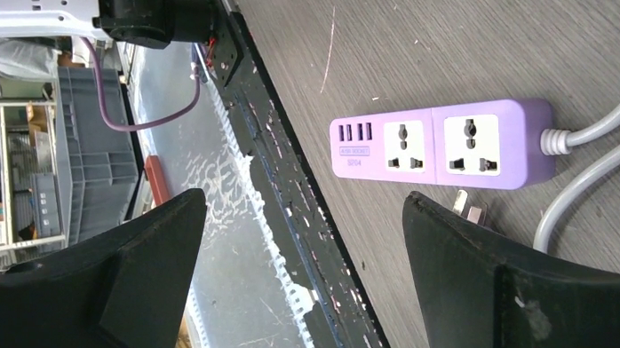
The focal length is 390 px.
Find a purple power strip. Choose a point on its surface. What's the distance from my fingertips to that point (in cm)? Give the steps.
Where the fingertips would meet: pixel (301, 198), depth ≈ 14.9 cm
Purple power strip: pixel (464, 145), depth ≈ 22.1 cm
Forward = object depth − fingertip depth = 22.1 − 14.9 = 7.2 cm
Right of the fingertips ≈ 9.2 cm
Down from the fingertips ≈ -2.2 cm
Distance = √(forward² + right² + down²) = √(7.2² + 9.2² + (-2.2)²) = 11.9 cm
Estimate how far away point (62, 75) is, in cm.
114.2
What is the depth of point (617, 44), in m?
0.183
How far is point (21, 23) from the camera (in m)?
0.426
